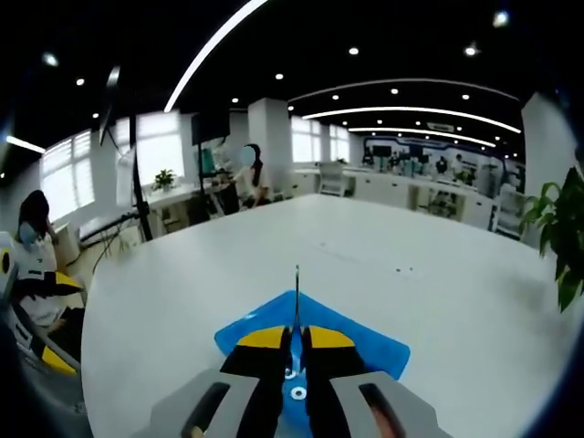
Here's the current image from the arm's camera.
At what distance from the camera does point (350, 117) appear? Answer in a sentence. Point (350, 117) sits about 4.9 m away.
At what distance from the camera does point (360, 301) appear? Answer in a sentence. Point (360, 301) sits about 0.3 m away.
At what distance from the camera does point (363, 129) appear? Answer in a sentence. Point (363, 129) sits about 5.1 m away.
At what distance from the camera does point (436, 202) appear? Answer in a sentence. Point (436, 202) sits about 3.1 m away.
At what distance from the camera does point (186, 310) appear? Answer in a sentence. Point (186, 310) sits about 0.3 m away.
At what distance from the camera does point (174, 132) appear? Answer in a sentence. Point (174, 132) sits about 3.2 m away.
